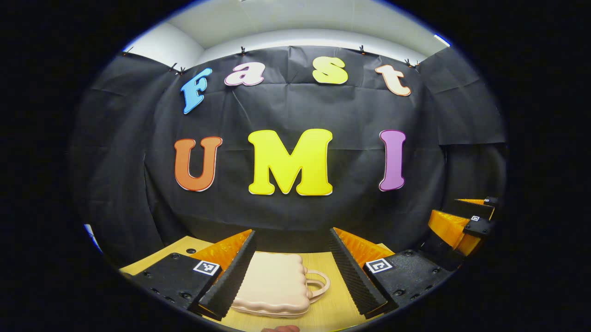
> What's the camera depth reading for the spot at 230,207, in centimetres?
About 54.0 cm
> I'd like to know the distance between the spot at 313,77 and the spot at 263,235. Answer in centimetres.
About 79.5 cm
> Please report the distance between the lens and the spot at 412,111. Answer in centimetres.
About 48.7 cm
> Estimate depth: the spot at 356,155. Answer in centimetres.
About 50.8 cm
